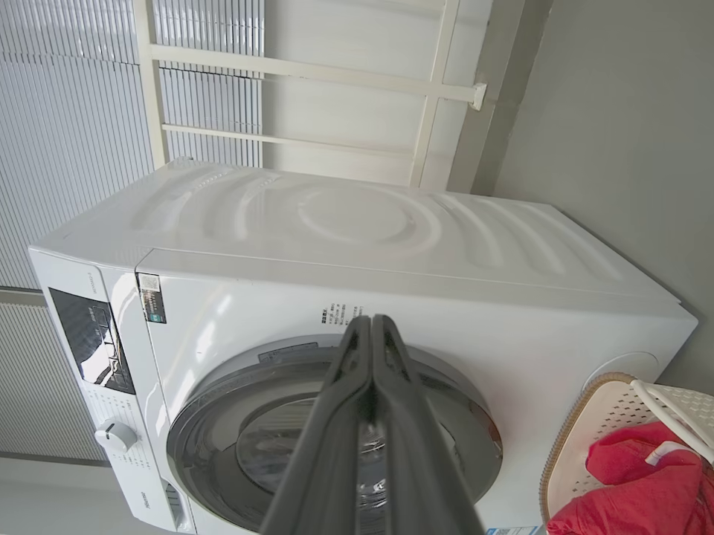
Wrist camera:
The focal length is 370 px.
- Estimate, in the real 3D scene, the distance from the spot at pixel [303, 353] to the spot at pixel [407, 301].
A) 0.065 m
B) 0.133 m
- B
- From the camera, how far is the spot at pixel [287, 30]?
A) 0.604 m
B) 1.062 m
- B
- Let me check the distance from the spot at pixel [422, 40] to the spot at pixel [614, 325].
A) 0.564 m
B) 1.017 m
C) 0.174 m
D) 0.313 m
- B
